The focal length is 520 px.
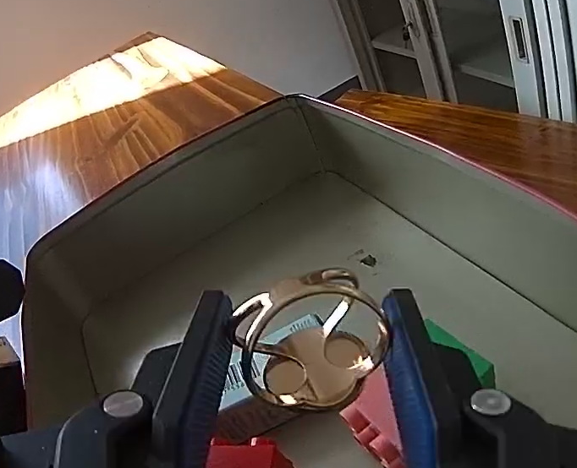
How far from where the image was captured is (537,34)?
0.93 metres

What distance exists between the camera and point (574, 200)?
64.9 cm

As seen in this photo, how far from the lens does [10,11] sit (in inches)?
45.39

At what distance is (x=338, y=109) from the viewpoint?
0.25 metres

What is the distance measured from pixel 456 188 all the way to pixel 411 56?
1376mm

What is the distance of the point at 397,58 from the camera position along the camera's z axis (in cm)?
154.9

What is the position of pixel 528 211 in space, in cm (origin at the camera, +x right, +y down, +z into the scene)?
(8.3, -0.6, 16.8)

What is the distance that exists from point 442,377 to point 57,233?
228 mm

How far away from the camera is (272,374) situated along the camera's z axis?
10.9 centimetres

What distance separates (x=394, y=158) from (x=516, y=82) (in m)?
0.98

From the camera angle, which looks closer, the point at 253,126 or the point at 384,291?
the point at 384,291

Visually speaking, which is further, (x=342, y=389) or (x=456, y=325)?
(x=456, y=325)

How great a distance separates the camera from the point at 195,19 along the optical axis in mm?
1376

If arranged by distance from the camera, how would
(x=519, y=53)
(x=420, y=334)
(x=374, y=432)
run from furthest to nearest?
(x=519, y=53) → (x=374, y=432) → (x=420, y=334)

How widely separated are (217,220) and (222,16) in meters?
1.27

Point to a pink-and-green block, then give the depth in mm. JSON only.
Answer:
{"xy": [376, 415], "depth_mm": 151}

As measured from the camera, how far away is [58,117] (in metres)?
0.65

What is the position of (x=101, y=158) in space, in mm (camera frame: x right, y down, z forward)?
(-179, -69, 474)
